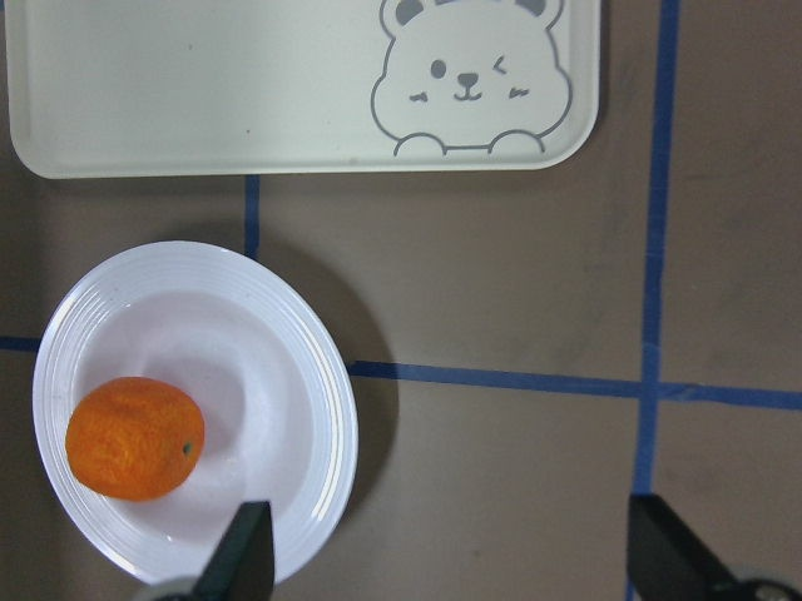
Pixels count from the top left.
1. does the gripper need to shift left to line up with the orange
yep
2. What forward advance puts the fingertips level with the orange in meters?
about 0.170m
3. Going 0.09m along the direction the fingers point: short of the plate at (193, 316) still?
yep
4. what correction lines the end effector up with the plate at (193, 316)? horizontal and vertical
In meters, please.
0.145m left, 0.025m up
